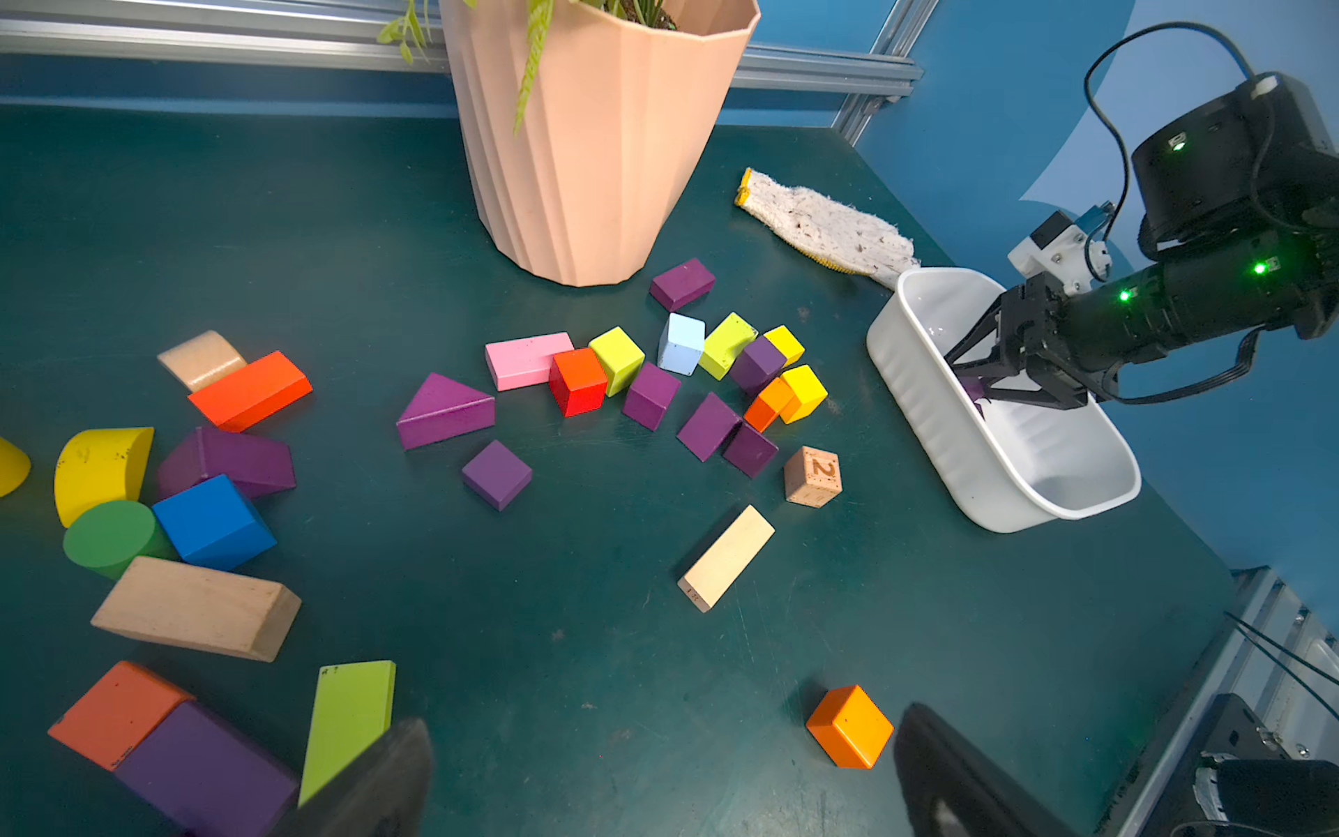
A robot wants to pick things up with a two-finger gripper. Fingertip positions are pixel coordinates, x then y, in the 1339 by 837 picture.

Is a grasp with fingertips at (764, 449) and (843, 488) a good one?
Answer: Yes

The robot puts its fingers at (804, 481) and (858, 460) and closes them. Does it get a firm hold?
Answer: No

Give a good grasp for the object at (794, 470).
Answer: [[800, 437], [822, 531]]

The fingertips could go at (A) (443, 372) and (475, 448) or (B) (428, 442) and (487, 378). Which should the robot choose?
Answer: A

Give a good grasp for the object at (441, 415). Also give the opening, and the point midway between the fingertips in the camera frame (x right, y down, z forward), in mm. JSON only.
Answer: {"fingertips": [[385, 425], [504, 406]], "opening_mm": 70, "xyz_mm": [-134, -23, 296]}

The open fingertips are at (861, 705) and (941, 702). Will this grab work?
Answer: No

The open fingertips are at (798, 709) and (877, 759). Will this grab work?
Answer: Yes

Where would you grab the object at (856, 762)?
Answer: [[808, 778], [864, 681]]

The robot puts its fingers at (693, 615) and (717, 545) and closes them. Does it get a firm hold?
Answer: No

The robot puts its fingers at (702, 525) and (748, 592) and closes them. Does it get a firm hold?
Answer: Yes

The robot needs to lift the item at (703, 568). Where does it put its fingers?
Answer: [[701, 531], [748, 585]]

